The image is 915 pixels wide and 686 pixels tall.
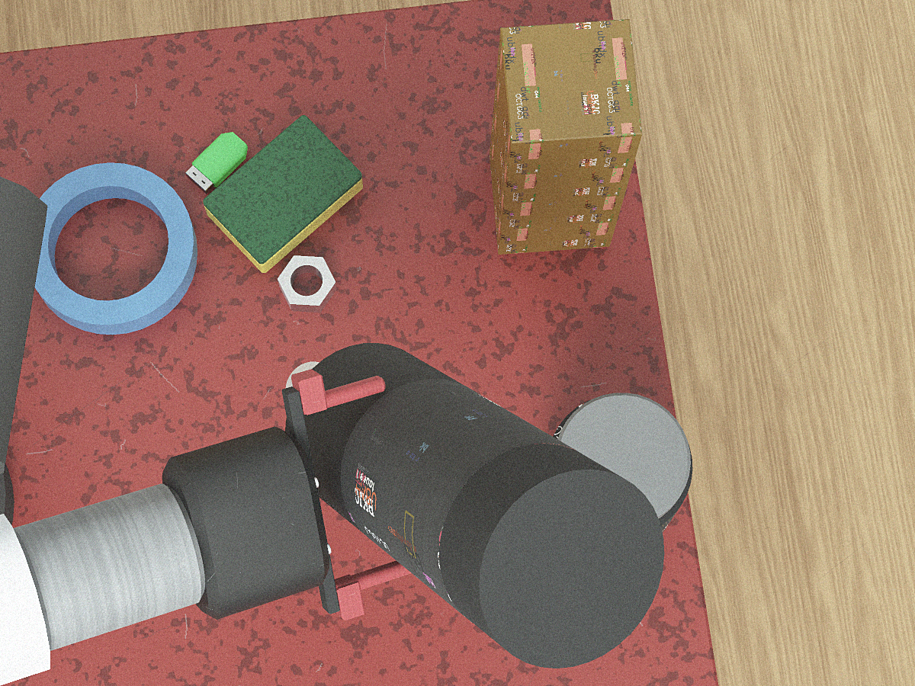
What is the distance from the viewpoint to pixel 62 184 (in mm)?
1303

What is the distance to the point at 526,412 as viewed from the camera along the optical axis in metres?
1.294

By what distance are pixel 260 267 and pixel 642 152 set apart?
107.0cm

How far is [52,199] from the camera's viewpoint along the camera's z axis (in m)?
1.300

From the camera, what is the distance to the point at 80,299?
4.212ft

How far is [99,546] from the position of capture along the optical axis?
2.995 feet

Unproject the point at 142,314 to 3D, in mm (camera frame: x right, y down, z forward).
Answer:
(-197, -18, 1282)

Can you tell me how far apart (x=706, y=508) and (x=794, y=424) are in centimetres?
13.6

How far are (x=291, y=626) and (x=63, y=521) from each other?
1.172 feet

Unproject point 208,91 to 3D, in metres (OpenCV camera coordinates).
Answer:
(-0.164, -0.166, 1.346)

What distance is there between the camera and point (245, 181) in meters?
1.303

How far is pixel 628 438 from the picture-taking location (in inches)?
46.15

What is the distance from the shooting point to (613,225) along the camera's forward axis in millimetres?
1279

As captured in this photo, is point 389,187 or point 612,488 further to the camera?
point 389,187

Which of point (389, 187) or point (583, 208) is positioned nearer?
point (583, 208)

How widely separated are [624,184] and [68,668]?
1.467ft

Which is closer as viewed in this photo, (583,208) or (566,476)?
(566,476)
